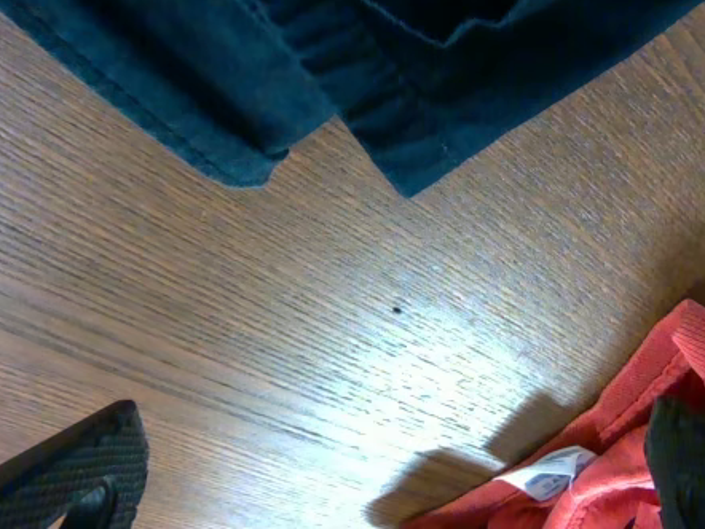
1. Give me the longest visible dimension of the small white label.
3.3 centimeters.
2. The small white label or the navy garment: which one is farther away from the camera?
The small white label.
